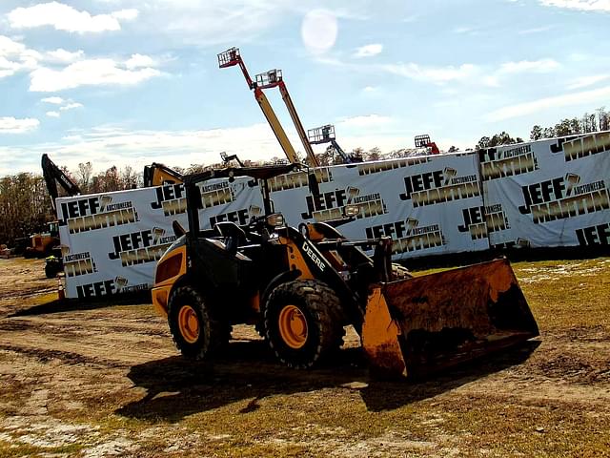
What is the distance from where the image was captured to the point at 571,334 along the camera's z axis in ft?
26.1

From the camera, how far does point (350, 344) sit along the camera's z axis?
880cm

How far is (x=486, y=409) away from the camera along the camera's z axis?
5500 millimetres

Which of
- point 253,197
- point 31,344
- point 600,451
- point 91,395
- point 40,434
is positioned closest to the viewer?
point 600,451

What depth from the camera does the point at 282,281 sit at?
25.7ft

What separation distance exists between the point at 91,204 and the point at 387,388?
45.7 ft

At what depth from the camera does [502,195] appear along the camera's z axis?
60.3 ft

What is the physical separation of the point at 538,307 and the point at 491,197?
8.77m

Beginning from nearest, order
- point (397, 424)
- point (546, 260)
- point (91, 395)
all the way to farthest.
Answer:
point (397, 424)
point (91, 395)
point (546, 260)

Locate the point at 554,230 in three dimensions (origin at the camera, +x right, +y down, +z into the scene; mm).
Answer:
(6396, 37, 17734)

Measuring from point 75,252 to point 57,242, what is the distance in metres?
23.8

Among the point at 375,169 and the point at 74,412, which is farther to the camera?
the point at 375,169

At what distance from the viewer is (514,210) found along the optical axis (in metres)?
18.2

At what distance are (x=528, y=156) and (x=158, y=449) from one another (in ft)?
48.5

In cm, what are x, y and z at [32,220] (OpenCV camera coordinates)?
(-2408, -72, 6116)

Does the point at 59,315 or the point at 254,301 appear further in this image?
the point at 59,315

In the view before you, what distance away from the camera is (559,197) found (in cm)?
1766

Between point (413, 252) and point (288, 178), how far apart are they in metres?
4.01

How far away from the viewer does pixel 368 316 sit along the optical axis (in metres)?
6.77

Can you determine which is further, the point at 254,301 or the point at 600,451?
the point at 254,301

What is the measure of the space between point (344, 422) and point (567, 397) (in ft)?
5.97

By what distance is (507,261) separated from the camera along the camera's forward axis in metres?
7.75

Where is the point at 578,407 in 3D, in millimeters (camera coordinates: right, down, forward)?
(2095, 1371, 5301)
